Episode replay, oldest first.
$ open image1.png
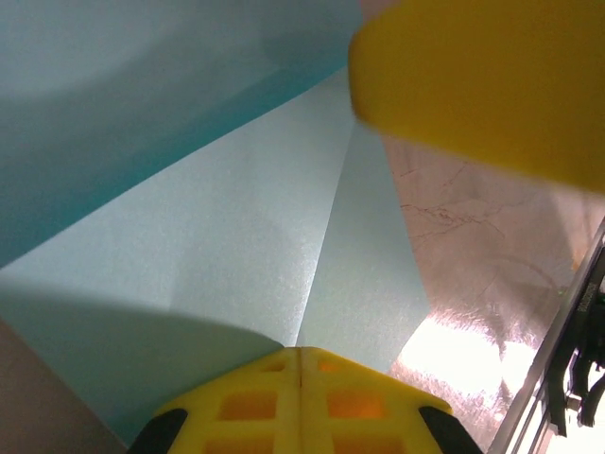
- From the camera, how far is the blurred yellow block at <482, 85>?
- ~4.6 cm
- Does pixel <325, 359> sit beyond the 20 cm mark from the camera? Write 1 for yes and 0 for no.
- 0
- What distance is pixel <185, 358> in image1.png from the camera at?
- ~7.5 cm
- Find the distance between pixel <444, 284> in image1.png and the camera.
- ~15.0 cm
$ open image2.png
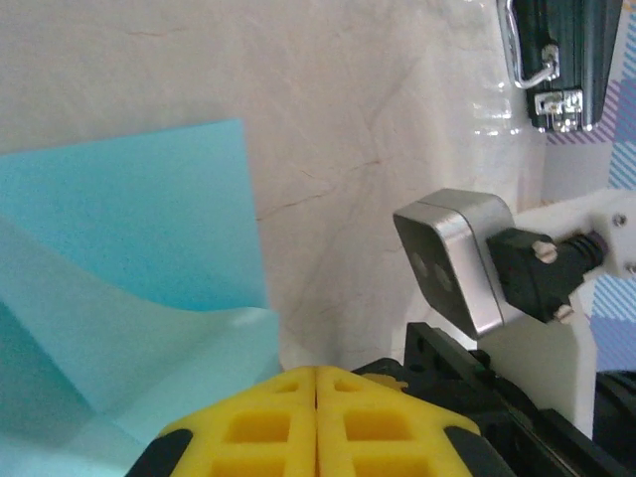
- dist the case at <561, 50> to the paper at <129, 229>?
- ~40.5 cm
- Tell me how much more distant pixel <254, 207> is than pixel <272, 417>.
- ~5.5 cm
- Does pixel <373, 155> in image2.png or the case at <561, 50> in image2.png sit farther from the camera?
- The case at <561, 50> in image2.png
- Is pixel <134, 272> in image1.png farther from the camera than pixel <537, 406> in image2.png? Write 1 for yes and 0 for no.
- 0
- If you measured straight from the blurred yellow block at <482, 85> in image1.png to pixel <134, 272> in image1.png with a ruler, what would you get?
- ~6.1 cm
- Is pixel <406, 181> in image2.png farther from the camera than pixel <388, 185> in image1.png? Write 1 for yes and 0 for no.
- 1
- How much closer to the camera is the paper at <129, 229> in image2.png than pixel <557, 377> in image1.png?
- 17.9 cm
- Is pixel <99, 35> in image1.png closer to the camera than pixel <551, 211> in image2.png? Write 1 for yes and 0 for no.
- 1
